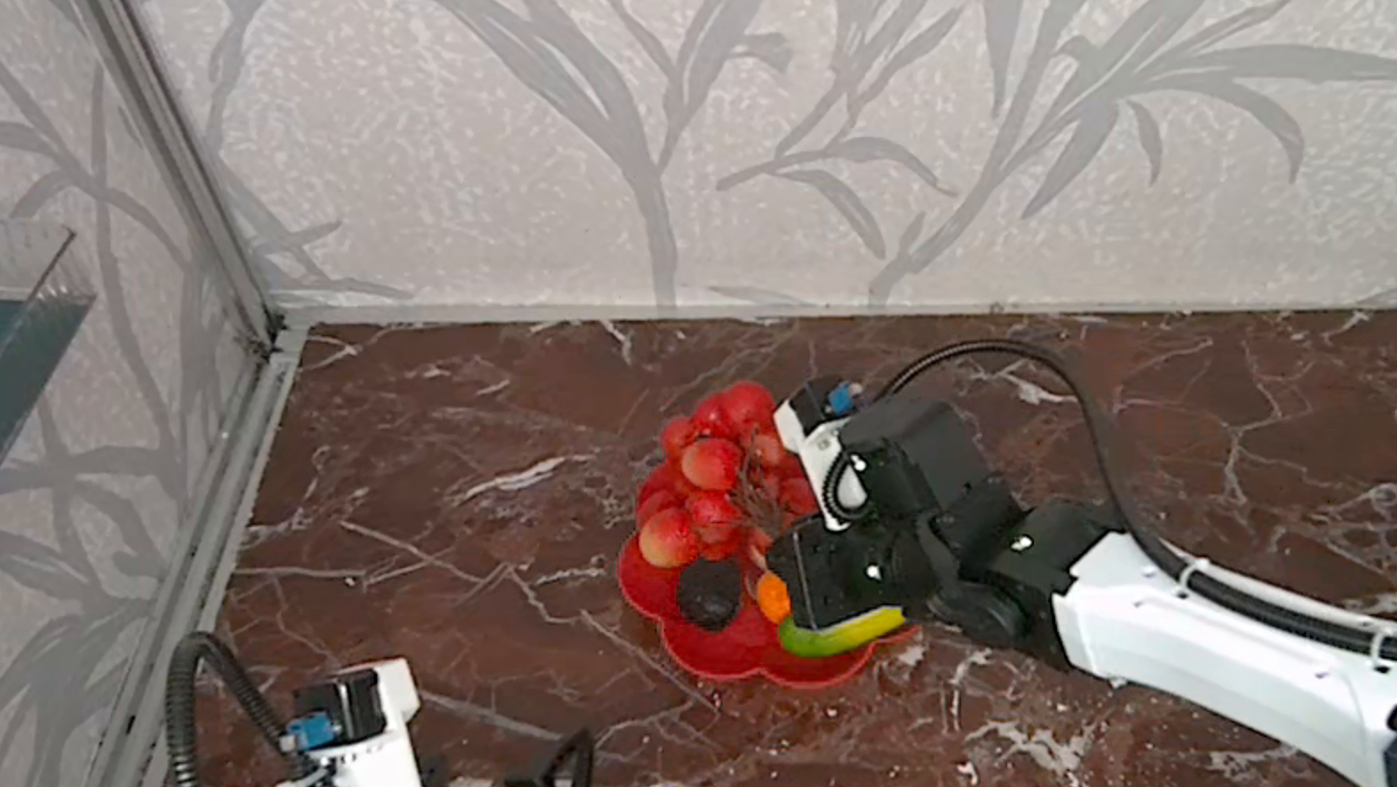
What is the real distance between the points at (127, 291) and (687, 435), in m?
0.50
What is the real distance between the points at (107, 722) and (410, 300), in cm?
45.6
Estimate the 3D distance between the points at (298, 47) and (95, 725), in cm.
55.6
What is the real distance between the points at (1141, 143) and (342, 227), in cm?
72.5
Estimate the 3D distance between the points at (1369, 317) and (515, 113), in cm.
80.9
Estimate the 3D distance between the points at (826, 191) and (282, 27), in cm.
46.5
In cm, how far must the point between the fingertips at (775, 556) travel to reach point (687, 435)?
11.6
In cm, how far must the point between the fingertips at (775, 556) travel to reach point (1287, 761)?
40.6
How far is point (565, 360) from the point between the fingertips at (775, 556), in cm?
40.8
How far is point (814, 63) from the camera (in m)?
1.08
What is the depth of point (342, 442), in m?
1.15
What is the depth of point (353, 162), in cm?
113.7
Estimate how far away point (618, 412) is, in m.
1.17
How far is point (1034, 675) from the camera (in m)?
1.00
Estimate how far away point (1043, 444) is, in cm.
115.2
